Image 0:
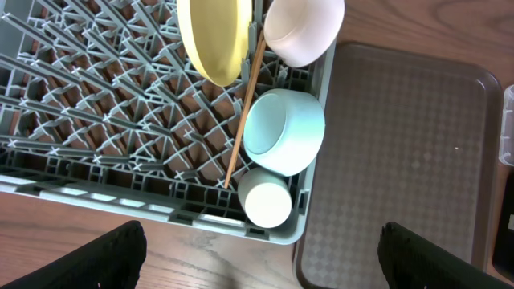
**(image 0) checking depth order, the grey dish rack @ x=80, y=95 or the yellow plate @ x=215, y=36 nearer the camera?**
the yellow plate

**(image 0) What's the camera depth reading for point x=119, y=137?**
40.8 cm

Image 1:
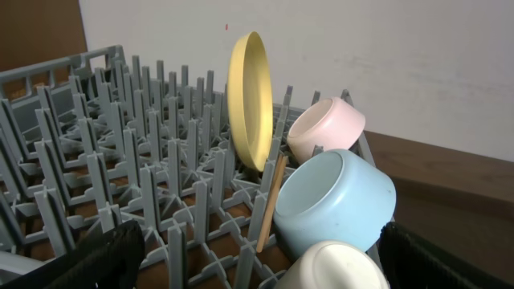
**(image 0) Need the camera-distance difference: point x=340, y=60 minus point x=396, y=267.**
35.4 cm

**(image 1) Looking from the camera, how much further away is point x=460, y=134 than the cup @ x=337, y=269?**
41.3 cm

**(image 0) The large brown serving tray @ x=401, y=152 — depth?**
43.0 cm

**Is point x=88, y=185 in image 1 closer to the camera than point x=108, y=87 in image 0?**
yes

